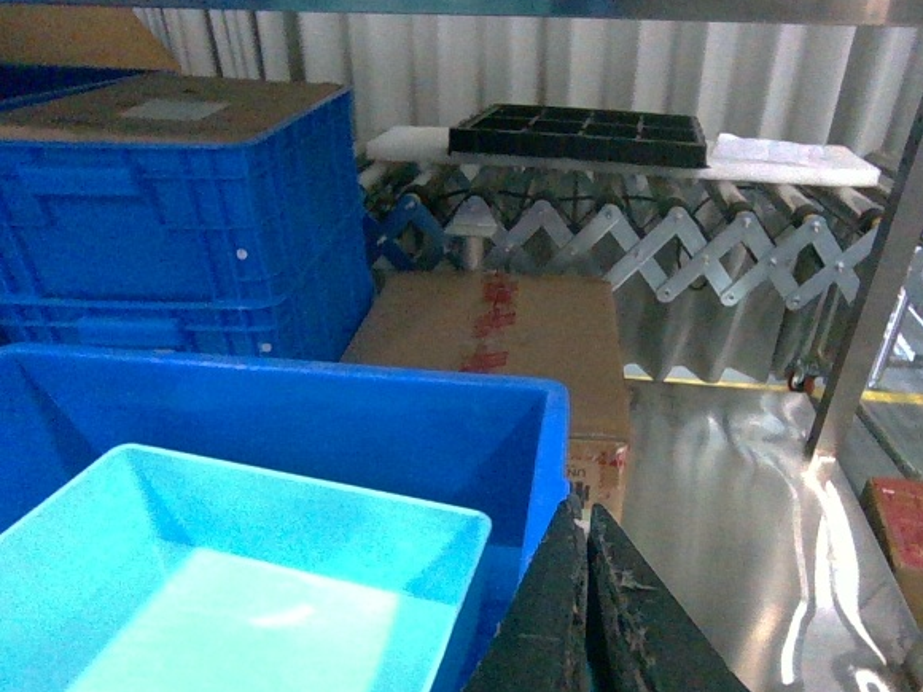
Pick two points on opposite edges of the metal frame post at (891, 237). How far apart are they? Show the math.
Actual size ~ 4.5 cm
Edges: (878, 233), (913, 246)
Size in the image = sqrt((913 - 878)**2 + (246 - 233)**2) = 37 px
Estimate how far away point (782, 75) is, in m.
1.415
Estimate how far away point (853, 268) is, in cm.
104.0
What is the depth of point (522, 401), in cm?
48.5
